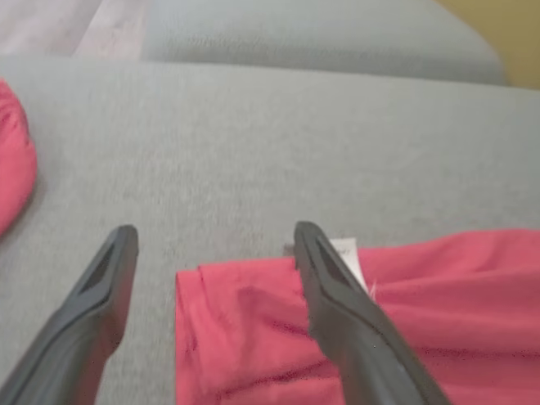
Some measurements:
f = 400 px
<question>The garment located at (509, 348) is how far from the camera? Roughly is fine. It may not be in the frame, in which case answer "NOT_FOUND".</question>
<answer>Approx. 19 cm.</answer>
